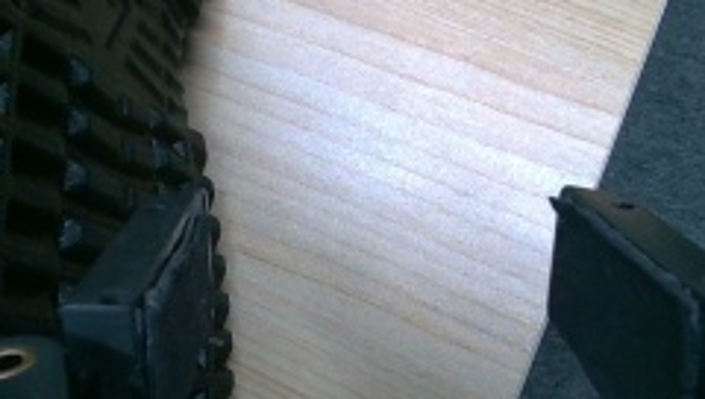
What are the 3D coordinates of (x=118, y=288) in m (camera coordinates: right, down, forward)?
(-0.026, 0.010, 0.069)

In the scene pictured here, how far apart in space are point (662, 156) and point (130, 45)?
0.841 metres

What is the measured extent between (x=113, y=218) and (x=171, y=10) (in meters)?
0.070

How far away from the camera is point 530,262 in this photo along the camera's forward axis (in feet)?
0.521

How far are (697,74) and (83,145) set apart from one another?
0.942 metres

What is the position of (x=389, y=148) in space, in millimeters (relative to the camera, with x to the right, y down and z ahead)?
(10, -14, 171)

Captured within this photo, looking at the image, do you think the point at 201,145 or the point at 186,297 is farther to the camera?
the point at 201,145

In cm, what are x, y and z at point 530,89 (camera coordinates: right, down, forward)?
(4.8, -3.0, 17.6)

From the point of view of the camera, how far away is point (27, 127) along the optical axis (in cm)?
9.4

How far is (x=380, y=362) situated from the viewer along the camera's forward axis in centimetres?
15.1

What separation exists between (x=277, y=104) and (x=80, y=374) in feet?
0.390

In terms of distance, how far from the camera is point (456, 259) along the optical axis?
0.523 feet

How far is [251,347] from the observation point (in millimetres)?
154

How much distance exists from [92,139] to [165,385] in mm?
57

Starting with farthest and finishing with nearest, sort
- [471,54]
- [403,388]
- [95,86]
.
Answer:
1. [471,54]
2. [403,388]
3. [95,86]

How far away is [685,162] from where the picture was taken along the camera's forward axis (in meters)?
0.841

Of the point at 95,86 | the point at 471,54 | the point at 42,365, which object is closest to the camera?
the point at 42,365

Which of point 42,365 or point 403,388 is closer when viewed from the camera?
point 42,365

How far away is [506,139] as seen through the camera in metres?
0.171

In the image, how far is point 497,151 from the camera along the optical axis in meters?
0.169

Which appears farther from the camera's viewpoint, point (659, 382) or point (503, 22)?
point (503, 22)

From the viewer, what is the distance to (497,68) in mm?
178

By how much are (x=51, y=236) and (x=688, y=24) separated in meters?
0.997
